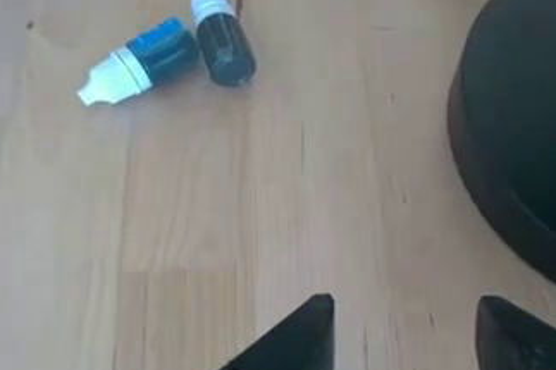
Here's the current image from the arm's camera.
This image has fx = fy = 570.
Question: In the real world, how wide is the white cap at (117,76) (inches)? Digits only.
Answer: 0.6

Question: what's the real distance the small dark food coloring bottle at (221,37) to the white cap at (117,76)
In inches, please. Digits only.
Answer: 1.6

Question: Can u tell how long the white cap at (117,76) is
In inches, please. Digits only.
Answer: 1.0

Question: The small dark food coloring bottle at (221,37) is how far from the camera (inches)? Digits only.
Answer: 8.5

